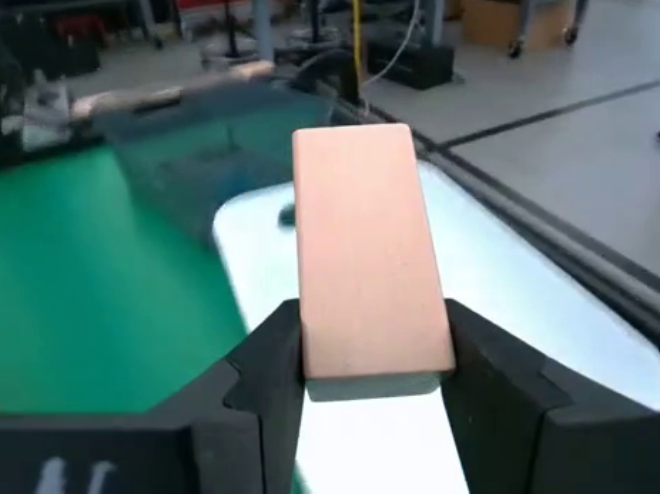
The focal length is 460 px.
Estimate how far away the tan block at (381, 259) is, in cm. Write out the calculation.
Physical size ~ 3.3 cm
Edges: (298, 266), (434, 256)
Apparent size = sqrt((434 - 298)**2 + (266 - 256)**2) = 136 px
Depth = focal length * physical size / apparent size = 460 * 3.3 / 136 = 11.2 cm
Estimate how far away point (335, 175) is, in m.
0.122
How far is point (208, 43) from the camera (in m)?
3.768
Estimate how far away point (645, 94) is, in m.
2.684
